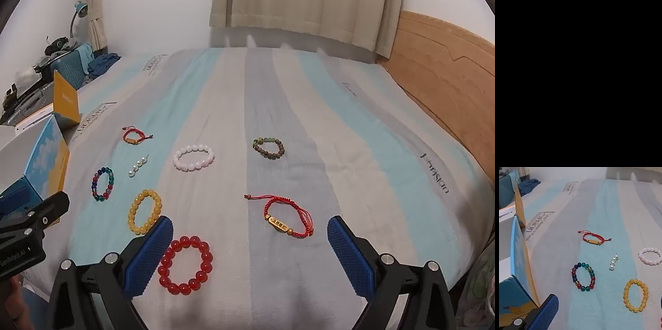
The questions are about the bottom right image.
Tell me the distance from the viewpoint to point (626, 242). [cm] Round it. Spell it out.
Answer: thirty-six centimetres
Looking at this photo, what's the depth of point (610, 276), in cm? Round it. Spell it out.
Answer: twenty-seven centimetres
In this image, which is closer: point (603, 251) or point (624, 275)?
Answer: point (624, 275)
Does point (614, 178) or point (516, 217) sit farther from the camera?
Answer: point (614, 178)
